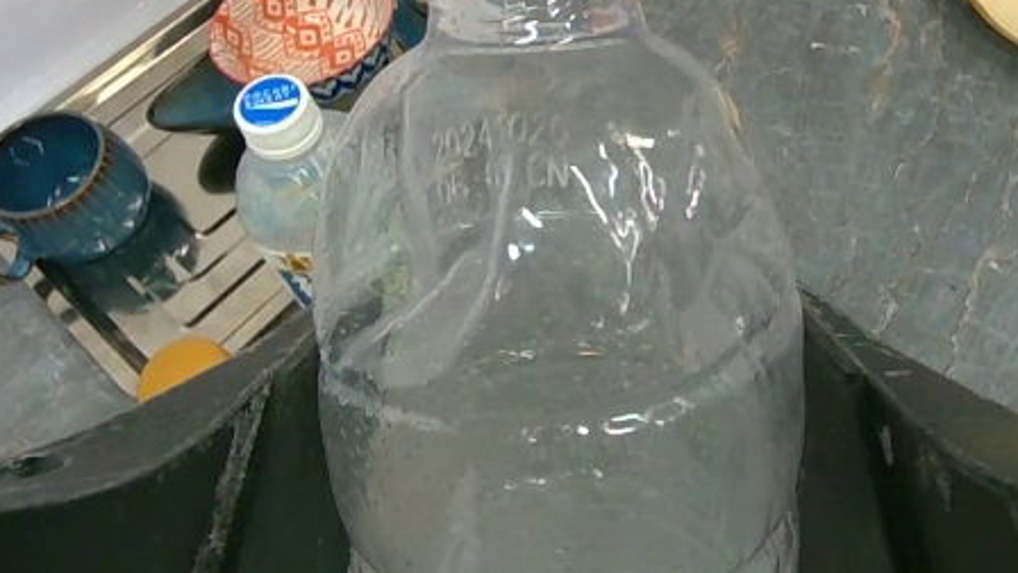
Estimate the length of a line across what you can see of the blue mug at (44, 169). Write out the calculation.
Physical size ≈ 8.9 cm
Edge pixels: (31, 119), (70, 262)
Size in pixels = √((70 - 31)² + (262 - 119)²) = 148 px
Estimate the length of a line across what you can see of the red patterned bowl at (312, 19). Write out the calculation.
Physical size ≈ 11.8 cm
Edge pixels: (210, 27), (391, 27)
Size in pixels = 391 - 210 = 181 px
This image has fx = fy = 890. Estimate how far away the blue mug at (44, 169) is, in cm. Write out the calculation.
Depth = focal length · physical size / size in pixels = 890 · 8.9 / 148 = 53.5 cm
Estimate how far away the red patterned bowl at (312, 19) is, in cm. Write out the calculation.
Depth = focal length · physical size / size in pixels = 890 · 11.8 / 181 = 58.0 cm
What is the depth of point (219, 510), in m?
0.081
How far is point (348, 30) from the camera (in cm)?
60.4
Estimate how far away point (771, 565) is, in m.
0.106
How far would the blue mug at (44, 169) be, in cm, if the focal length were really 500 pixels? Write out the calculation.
Depth = focal length · physical size / size in pixels = 500 · 8.9 / 148 = 30.1 cm
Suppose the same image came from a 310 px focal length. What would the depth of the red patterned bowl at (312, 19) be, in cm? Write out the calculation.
Depth = focal length · physical size / size in pixels = 310 · 11.8 / 181 = 20.2 cm
